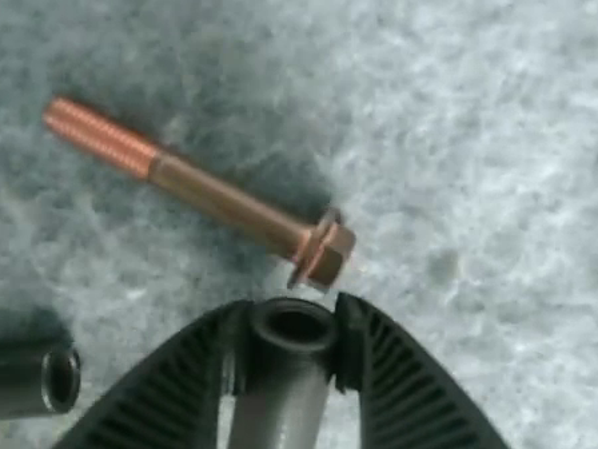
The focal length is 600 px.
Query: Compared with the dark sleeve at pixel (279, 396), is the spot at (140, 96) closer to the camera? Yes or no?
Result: No
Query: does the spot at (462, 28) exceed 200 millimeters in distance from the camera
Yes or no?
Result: No
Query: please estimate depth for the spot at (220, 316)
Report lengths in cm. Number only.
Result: 11.9
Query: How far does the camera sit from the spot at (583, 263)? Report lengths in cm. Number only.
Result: 13.6
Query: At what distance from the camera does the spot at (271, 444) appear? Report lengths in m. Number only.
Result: 0.118
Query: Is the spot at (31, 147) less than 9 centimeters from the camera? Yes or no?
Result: No
